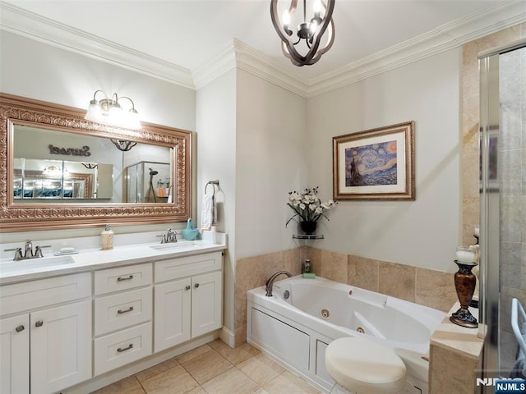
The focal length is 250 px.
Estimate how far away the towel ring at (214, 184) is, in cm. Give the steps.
Edge pixels: (204, 187), (219, 187)
True span ≈ 15.3 cm
Span in the image = 219 − 204 = 15 px
Distance from the camera = focal length × true span / span in the image = 250 × 15.3 / 15 = 255.0 cm
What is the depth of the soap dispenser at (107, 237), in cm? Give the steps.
Edge pixels: (107, 223), (106, 250)
True span ≈ 23.0 cm
Span in the image = √((107 − 106)² + (250 − 223)²) = 27 px
Distance from the camera = focal length × true span / span in the image = 250 × 23.0 / 27 = 213.0 cm
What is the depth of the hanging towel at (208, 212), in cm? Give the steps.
Edge pixels: (209, 195), (207, 230)
True span ≈ 34.0 cm
Span in the image = √((209 − 207)² + (230 − 195)²) = 35 px
Distance from the camera = focal length × true span / span in the image = 250 × 34.0 / 35 = 242.9 cm
